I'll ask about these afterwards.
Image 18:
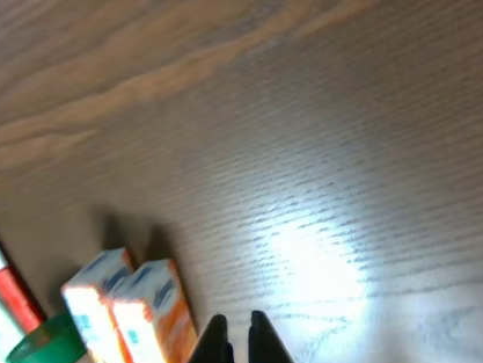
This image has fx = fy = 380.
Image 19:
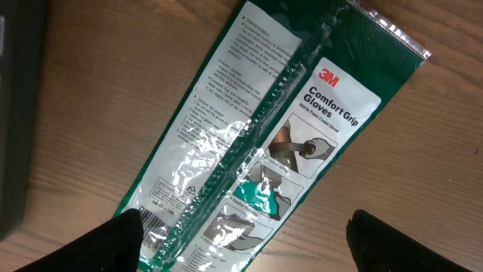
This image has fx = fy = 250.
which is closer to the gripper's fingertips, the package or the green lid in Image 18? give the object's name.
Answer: The package.
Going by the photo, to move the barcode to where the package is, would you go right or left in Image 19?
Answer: Right.
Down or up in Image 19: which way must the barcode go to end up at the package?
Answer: Up.
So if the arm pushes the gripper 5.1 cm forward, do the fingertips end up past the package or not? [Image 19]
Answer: Nope.
